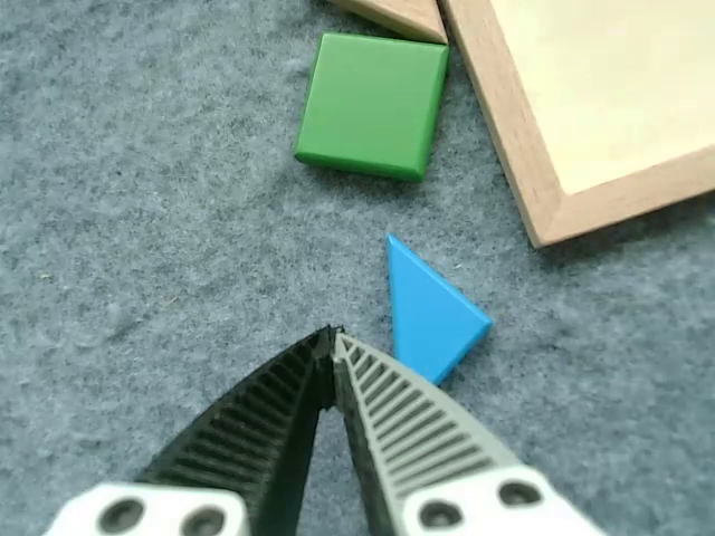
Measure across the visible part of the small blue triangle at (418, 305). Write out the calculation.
Real span ≈ 1.9 cm
Opposite edges: (393, 335), (442, 278)
Span in pixels = √((442 - 393)² + (335 - 278)²) = 75 px
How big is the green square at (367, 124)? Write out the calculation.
Real span ≈ 3.5 cm
Opposite edges: (359, 171), (383, 38)
Span in pixels = √((383 - 359)² + (171 - 38)²) = 135 px
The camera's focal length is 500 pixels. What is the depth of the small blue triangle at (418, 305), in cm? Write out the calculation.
Distance = focal length · real span / span in pixels = 500 · 1.9 / 75 = 12.7 cm
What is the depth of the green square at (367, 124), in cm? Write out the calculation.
Distance = focal length · real span / span in pixels = 500 · 3.5 / 135 = 13.0 cm
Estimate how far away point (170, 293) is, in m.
0.148
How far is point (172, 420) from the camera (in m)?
0.145
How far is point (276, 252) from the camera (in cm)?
14.4
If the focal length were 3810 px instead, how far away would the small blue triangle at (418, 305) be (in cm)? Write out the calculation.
Distance = focal length · real span / span in pixels = 3810 · 1.9 / 75 = 96.5 cm
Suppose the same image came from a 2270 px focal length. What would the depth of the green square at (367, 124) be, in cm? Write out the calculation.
Distance = focal length · real span / span in pixels = 2270 · 3.5 / 135 = 58.9 cm
